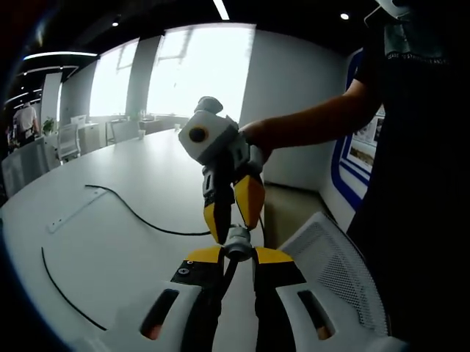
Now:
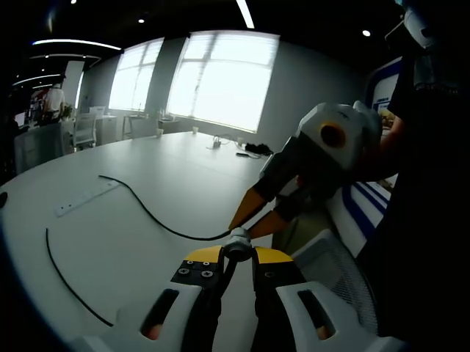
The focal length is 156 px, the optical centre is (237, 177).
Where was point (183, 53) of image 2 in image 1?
[159, 51]
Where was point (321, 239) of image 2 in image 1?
[314, 222]
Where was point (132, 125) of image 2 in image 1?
[114, 130]
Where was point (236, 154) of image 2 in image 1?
hidden
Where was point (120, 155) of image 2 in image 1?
[105, 161]
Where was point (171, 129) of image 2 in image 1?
[153, 129]
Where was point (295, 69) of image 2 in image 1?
[273, 55]
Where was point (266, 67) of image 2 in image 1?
[244, 56]
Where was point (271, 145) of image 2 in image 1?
hidden
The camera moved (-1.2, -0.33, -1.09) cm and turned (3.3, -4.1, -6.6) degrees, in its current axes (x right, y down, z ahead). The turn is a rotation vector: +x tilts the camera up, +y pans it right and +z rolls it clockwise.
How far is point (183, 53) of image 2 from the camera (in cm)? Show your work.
Match in image 1: (159, 51)
Lens distortion: too large to triangulate
Depth: about 232.6 cm
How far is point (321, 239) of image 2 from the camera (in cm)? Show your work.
Match in image 1: (314, 222)
Lens distortion: too large to triangulate
Depth: about 26.6 cm
